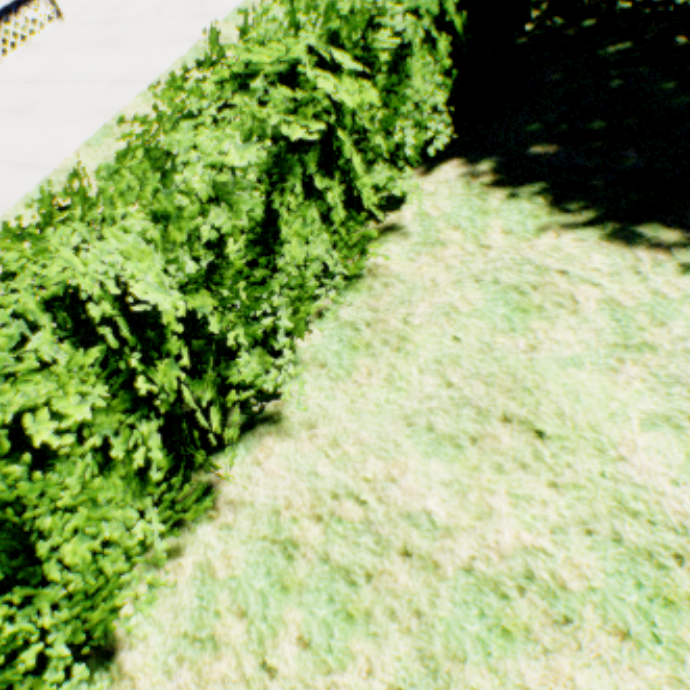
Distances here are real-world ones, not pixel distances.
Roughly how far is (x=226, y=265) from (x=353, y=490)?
1.84m

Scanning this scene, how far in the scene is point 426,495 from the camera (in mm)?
4781

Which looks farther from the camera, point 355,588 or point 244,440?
point 244,440

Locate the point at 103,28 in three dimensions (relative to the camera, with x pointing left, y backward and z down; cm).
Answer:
(513, -1313, -673)

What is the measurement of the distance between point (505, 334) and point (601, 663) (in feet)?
8.00

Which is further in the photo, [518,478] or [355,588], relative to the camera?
[518,478]

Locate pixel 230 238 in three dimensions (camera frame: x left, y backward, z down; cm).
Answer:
(75, -415, -68)

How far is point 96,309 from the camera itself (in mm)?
3448

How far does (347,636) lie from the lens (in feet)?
13.9

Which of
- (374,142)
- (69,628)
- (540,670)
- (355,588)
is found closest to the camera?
(69,628)

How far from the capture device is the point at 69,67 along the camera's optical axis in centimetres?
1198

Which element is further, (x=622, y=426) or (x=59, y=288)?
(x=622, y=426)

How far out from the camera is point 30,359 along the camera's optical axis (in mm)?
3195

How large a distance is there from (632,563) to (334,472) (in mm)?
1903

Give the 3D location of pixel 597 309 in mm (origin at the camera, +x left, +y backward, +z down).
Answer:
(-1914, -5626, -298)

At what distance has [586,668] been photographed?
13.0 ft

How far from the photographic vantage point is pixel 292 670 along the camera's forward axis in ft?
13.6

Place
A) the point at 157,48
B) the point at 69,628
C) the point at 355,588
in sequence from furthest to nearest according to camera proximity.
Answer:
the point at 157,48 → the point at 355,588 → the point at 69,628

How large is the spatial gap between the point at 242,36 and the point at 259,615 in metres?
4.68

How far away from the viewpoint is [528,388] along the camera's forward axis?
5.23 meters

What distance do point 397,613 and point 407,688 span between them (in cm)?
41

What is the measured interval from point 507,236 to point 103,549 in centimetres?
442

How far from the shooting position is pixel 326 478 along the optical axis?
4.99 meters
